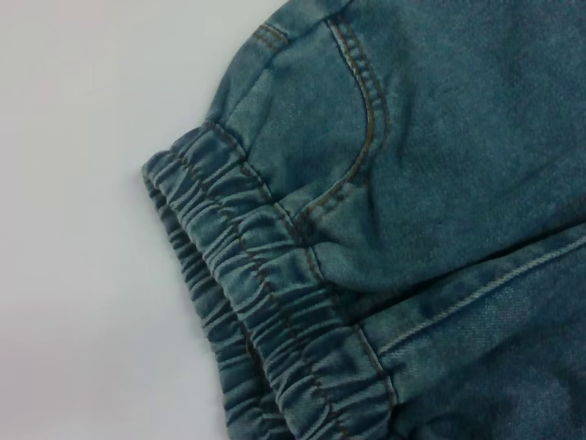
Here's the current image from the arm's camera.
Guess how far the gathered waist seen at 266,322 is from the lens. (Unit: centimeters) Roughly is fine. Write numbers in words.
twenty-four centimetres

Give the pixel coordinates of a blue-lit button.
not in view

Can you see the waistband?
yes

